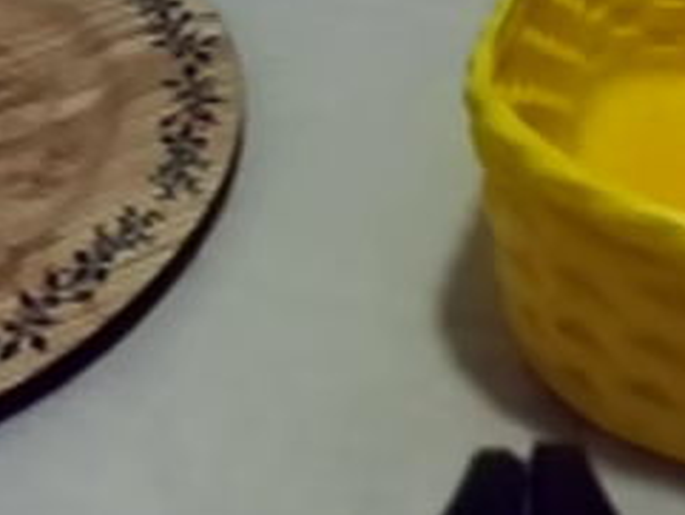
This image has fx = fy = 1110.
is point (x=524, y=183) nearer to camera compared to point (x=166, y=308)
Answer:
yes
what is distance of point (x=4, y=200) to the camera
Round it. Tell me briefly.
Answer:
Point (x=4, y=200) appears at a camera distance of 40 centimetres.
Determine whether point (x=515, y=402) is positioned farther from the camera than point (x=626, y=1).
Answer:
no
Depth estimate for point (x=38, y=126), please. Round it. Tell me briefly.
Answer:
The distance from the camera to point (x=38, y=126) is 43 centimetres.
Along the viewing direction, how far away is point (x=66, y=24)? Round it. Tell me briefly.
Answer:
Point (x=66, y=24) is at a depth of 47 centimetres.
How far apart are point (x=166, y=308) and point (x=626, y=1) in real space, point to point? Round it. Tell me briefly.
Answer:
Between point (x=166, y=308) and point (x=626, y=1), the distance is 21 centimetres.
